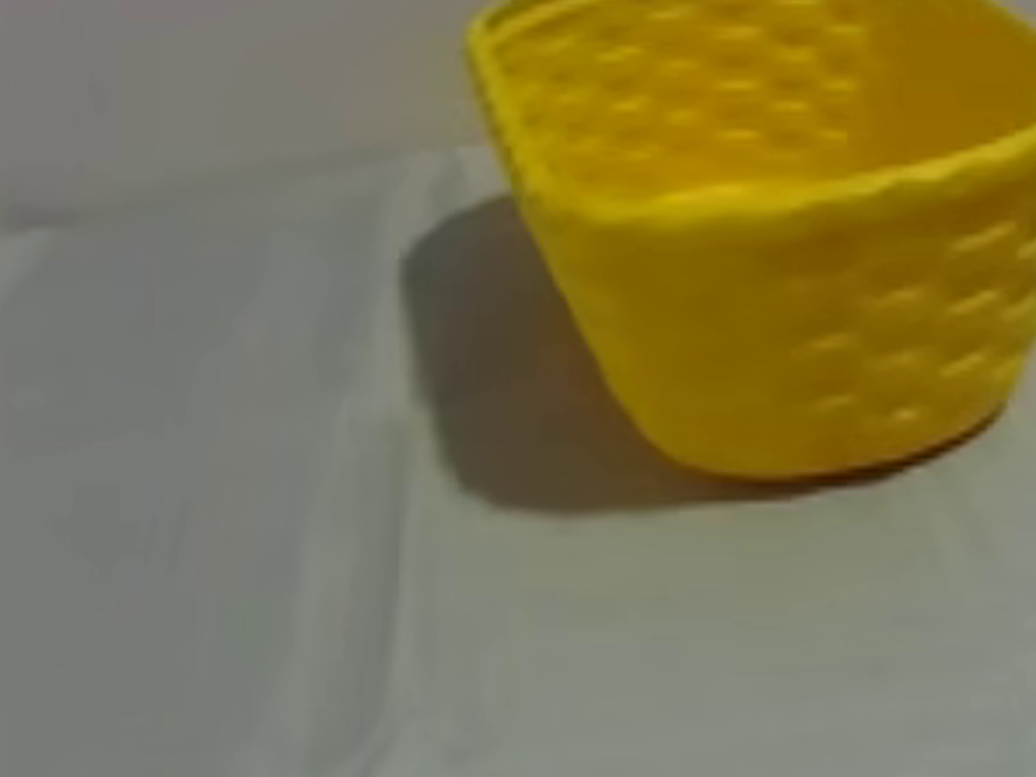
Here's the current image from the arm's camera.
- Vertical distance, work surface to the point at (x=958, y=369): 0.036 m
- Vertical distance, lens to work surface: 0.284 m
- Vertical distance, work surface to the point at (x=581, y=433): 0.000 m
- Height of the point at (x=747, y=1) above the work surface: 0.089 m
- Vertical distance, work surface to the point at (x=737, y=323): 0.072 m
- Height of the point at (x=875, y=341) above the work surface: 0.057 m
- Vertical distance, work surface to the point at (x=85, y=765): 0.000 m
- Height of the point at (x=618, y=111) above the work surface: 0.052 m
